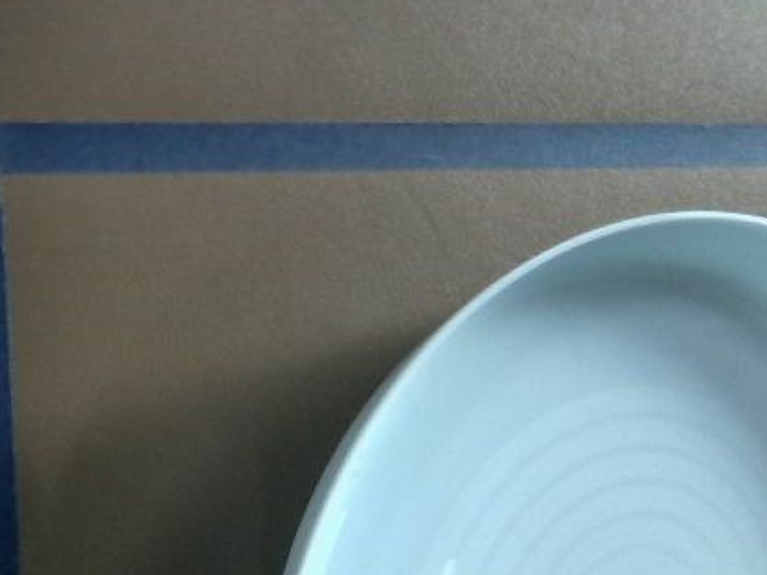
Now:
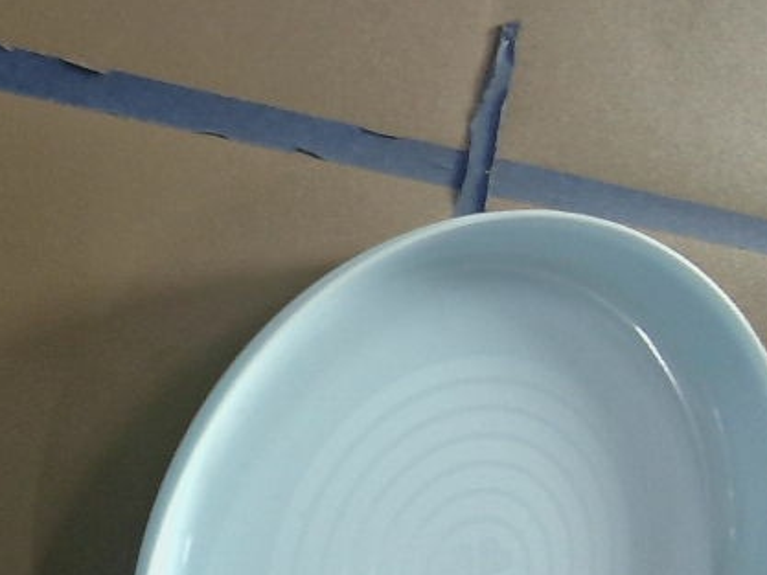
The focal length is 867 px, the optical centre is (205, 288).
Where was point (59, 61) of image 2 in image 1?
out of view
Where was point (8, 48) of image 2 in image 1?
out of view
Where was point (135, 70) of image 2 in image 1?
out of view
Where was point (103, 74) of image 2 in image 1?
out of view
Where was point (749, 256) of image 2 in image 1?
out of view
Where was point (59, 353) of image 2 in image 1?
out of view
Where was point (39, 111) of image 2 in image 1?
out of view
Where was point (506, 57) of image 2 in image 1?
out of view
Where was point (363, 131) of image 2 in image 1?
out of view
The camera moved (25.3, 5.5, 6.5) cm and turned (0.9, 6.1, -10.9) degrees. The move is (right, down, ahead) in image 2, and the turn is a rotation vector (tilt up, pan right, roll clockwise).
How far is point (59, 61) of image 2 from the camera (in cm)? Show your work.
In image 1: out of view, so can't triangulate
Depth ≈ 18.2 cm
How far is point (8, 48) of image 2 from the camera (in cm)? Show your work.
In image 1: out of view, so can't triangulate
Depth ≈ 17.9 cm
